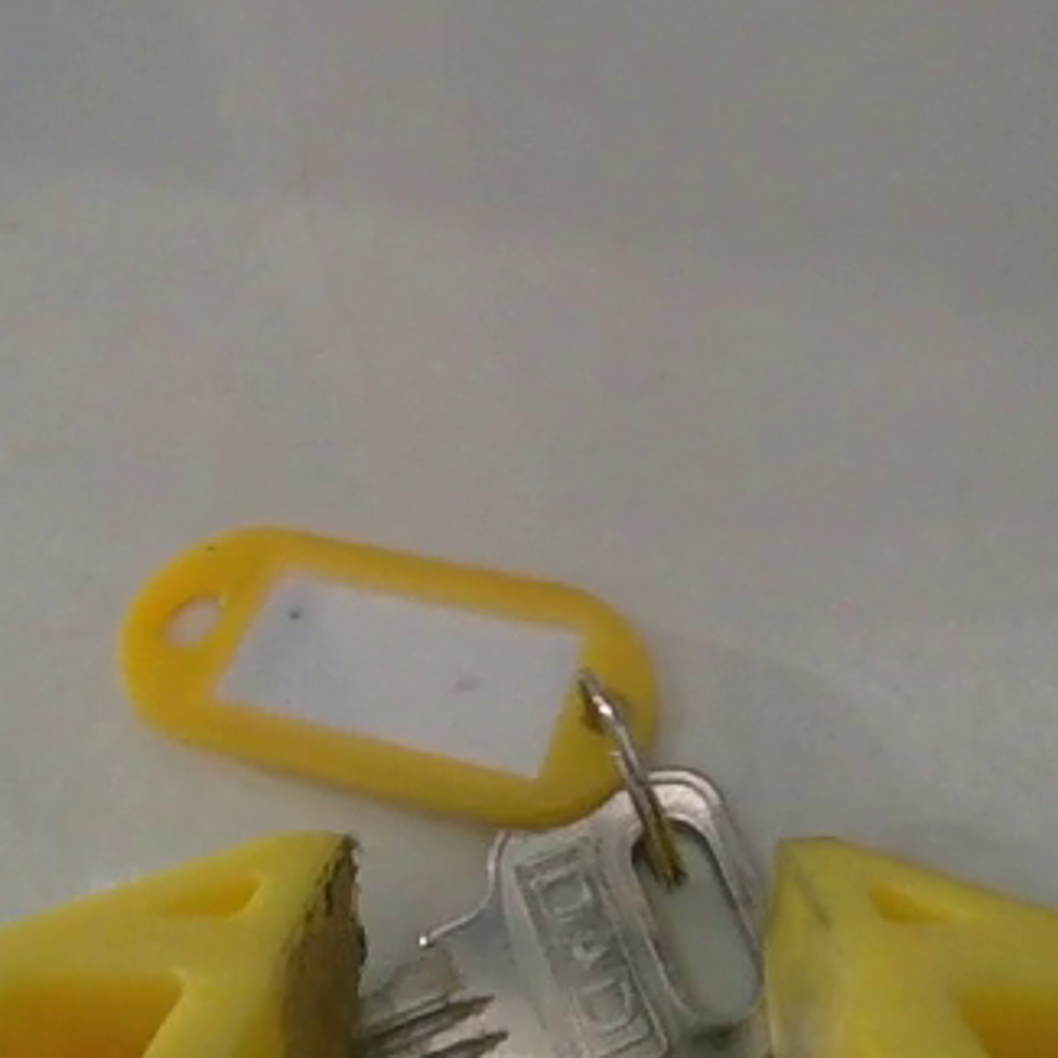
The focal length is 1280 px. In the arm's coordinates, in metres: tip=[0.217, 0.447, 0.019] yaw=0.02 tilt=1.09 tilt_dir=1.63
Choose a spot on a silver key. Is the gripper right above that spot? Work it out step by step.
Silver key: at (616, 988)
Spot straight below the gripper: (567, 919)
Error right in the image ~ 0.003 m
Error up in the image ~ -0.005 m
Image right, in the arm's axes = (cos(yaw), sin(yaw)) = (cos(0.02), sin(0.02)) = (1.000, 0.020)
Image up, in the arm's axes = (-sin(yaw), cos(yaw)) = (-0.020, 1.000)
Move = error right * image right + error up * image up = 0.003 * (1.000, 0.020) + (-0.005) * (-0.020, 1.000) = (0.003, -0.005) m
Goal = tip + move = (0.217, 0.447) + (0.003, -0.005) = (0.220, 0.442) m
Distance to move = sqrt(0.003**2 + (-0.005)**2) = 0.006 m
Lined up (within 0.02 m)? 0.006 < 0.02, so yes
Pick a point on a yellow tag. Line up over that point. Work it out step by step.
Yellow tag: at (392, 678)
Spot straight below the gripper: (567, 919)
Error right in the image ~ -0.016 m
Error up in the image ~ 0.019 m
Image right, in the arm's axes = (cos(yaw), sin(yaw)) = (cos(0.02), sin(0.02)) = (1.000, 0.020)
Image up, in the arm's axes = (-sin(yaw), cos(yaw)) = (-0.020, 1.000)
Move = error right * image right + error up * image up = -0.016 * (1.000, 0.020) + 0.019 * (-0.020, 1.000) = (-0.016, 0.019) m
Goal = tip + move = (0.217, 0.447) + (-0.016, 0.019) = (0.201, 0.466) m
Distance to move = sqrt((-0.016)**2 + 0.019**2) = 0.025 m
Lined up before moving (within 0.02 m)? 0.025 >= 0.02, so no
